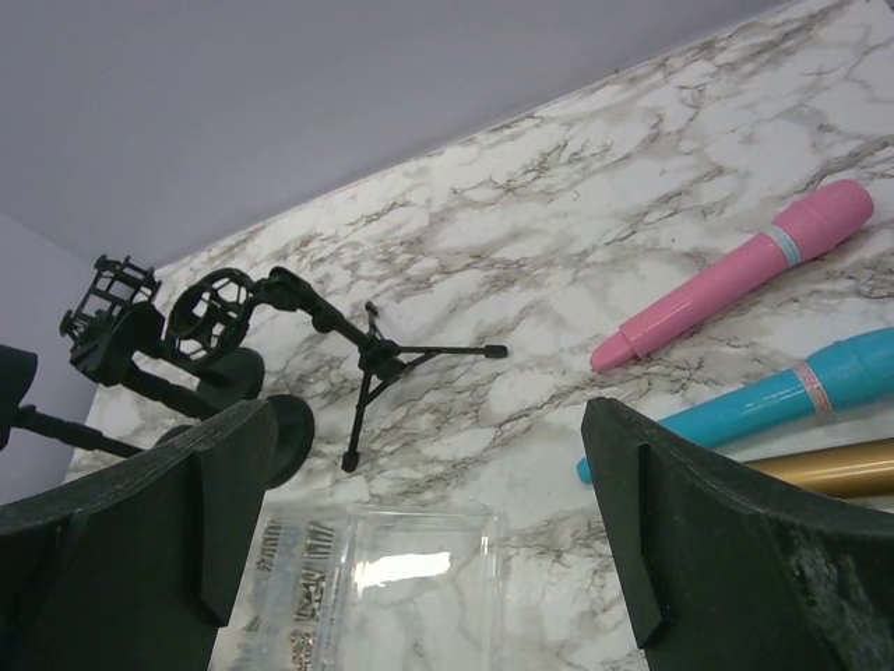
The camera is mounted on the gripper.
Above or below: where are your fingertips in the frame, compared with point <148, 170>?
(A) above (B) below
(B) below
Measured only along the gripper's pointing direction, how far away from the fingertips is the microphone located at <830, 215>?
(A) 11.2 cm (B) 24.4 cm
(B) 24.4 cm
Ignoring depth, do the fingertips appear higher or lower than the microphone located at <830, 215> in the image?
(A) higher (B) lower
(B) lower
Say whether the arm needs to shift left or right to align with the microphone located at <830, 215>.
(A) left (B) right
(B) right
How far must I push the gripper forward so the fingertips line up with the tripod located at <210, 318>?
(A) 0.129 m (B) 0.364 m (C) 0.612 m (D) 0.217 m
(D) 0.217 m
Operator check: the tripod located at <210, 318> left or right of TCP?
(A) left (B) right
(A) left
